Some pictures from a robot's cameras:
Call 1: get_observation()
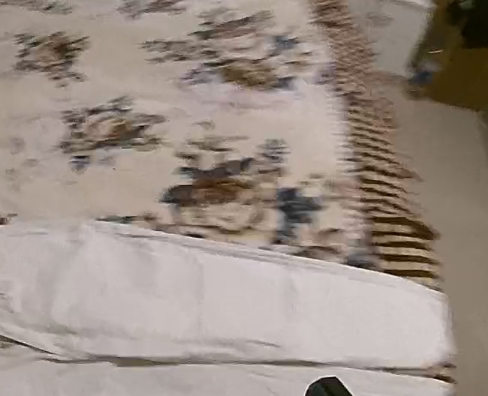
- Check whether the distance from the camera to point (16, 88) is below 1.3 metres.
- yes
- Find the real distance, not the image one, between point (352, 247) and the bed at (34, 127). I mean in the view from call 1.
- ~0.654 metres
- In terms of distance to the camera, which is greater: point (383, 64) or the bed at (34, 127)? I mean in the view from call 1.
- point (383, 64)
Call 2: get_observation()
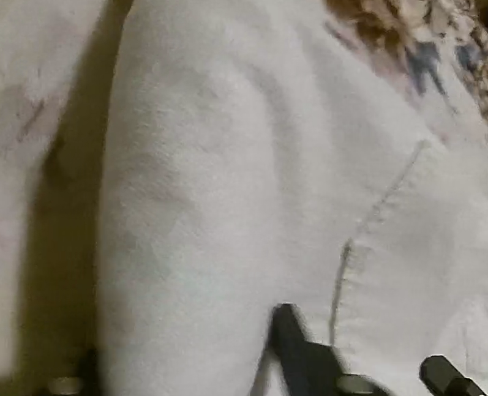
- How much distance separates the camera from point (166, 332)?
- ~0.080 metres
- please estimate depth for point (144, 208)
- ~0.086 metres
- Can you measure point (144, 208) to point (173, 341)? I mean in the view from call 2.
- ~0.032 metres
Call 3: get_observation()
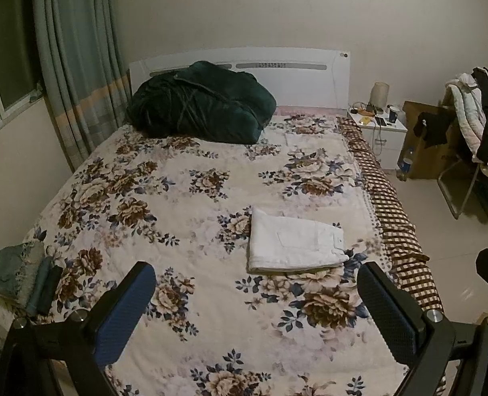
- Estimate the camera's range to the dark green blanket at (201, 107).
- ~1.256 metres
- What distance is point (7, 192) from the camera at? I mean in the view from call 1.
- ~0.736 metres
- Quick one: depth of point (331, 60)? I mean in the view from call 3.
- ~1.475 metres
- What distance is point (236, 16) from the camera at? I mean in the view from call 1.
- ~1.258 metres
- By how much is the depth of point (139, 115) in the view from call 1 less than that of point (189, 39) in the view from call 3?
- 0.554 metres
